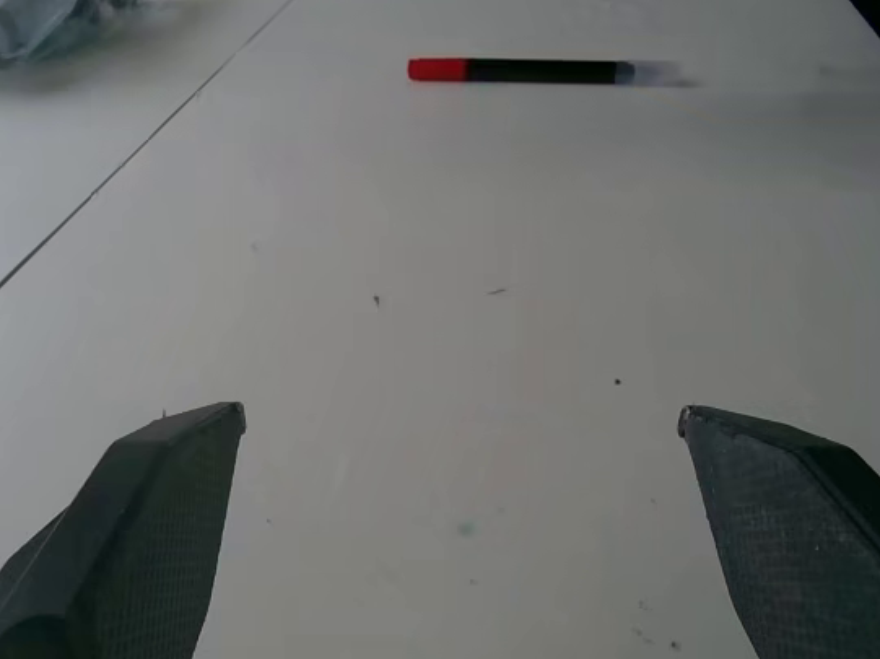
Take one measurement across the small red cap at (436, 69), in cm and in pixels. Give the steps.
True size ~ 3.0 cm
Opposite edges: (409, 69), (466, 69)
Size in pixels = 466 - 409 = 57 px
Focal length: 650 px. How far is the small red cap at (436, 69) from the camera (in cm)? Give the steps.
Depth = focal length * true size / size in pixels = 650 * 3.0 / 57 = 34.2 cm
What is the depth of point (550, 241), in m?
0.235
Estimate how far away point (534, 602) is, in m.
0.144
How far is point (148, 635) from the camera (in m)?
0.068
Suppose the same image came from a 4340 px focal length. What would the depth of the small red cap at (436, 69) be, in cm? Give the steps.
Depth = focal length * true size / size in pixels = 4340 * 3.0 / 57 = 228.4 cm
